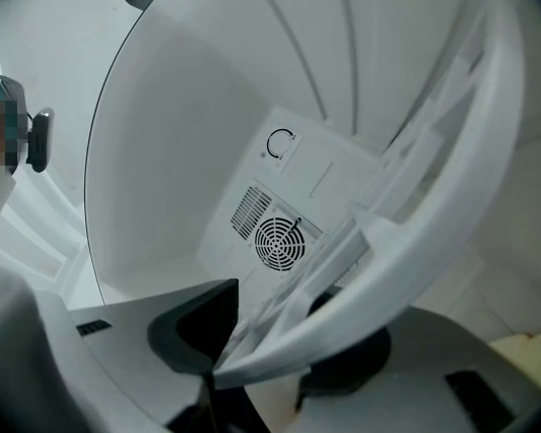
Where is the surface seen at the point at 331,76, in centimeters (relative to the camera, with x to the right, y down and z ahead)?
(4.3, -9.8, 8.0)

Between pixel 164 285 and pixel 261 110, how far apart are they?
13.03 inches

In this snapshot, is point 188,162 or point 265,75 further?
point 188,162

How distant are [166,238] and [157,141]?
0.540ft

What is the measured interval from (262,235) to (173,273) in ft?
0.630

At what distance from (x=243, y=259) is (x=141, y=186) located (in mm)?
190

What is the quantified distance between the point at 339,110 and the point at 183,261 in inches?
13.95

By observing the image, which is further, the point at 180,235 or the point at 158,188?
the point at 180,235

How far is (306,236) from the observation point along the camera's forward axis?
19.9 centimetres

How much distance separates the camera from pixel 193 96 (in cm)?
12.7

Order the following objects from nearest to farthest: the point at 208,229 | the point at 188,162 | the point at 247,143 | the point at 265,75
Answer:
the point at 265,75
the point at 188,162
the point at 247,143
the point at 208,229

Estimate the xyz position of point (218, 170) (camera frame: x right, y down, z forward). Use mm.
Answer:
(-81, -72, 227)

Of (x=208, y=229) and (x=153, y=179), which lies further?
(x=208, y=229)

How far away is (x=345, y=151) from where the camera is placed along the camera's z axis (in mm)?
168

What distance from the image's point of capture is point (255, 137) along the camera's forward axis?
0.224m

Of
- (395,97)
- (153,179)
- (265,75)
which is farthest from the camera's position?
(153,179)

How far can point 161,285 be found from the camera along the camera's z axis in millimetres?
226

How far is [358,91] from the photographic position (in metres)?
0.078

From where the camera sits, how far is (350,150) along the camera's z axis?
0.541ft

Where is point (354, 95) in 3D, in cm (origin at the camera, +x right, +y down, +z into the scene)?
(6.1, -8.7, 8.4)

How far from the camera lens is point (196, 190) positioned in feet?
0.725

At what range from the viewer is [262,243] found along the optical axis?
0.228 metres

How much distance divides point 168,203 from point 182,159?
70 mm
